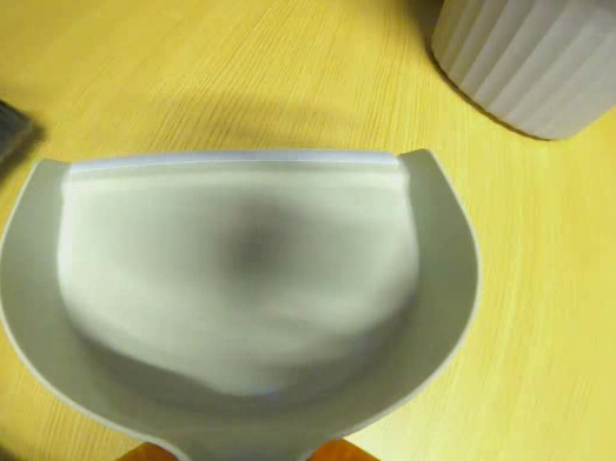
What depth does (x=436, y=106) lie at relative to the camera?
0.303 metres

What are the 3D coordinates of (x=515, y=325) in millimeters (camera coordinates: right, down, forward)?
(154, 72, 237)

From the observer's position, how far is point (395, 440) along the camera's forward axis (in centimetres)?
19.5

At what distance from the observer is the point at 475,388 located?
0.707 feet

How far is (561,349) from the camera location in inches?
9.31

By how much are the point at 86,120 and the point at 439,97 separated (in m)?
0.299

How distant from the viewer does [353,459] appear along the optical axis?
101 mm

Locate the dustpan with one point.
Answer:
[236, 289]

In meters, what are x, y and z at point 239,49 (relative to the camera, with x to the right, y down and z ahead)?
(-0.052, -0.182, 0.294)

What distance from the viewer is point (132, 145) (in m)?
0.243

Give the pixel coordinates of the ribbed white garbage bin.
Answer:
[548, 29]

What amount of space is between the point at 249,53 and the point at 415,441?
0.357 meters

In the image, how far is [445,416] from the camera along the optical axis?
20.6 centimetres

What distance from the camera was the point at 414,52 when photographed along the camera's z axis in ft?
1.085

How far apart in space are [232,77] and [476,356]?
297 millimetres

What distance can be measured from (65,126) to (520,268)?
1.217 ft
